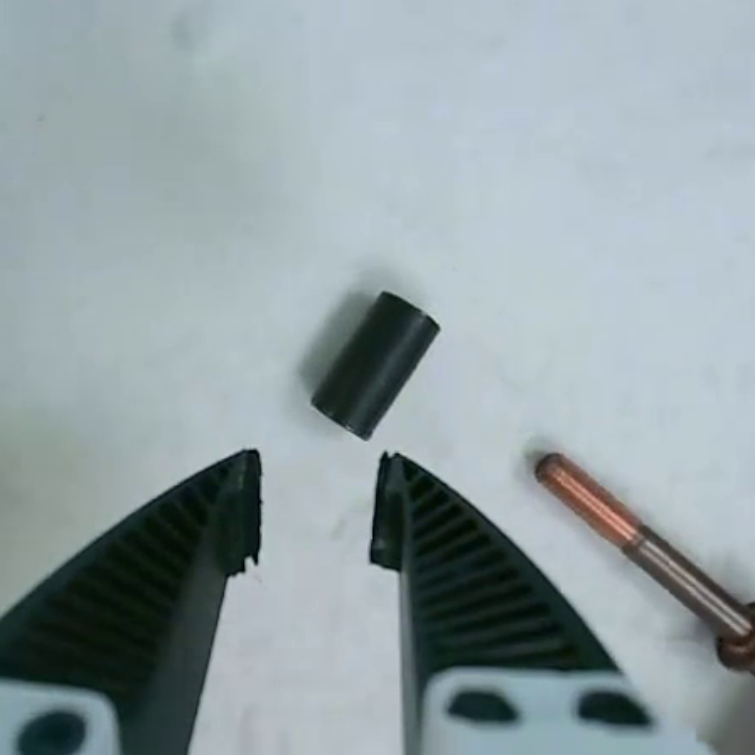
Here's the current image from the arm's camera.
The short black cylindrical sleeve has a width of 18 mm.
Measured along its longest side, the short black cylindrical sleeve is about 34 mm.
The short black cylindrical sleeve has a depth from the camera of 187 mm.
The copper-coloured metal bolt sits 190 mm from the camera.
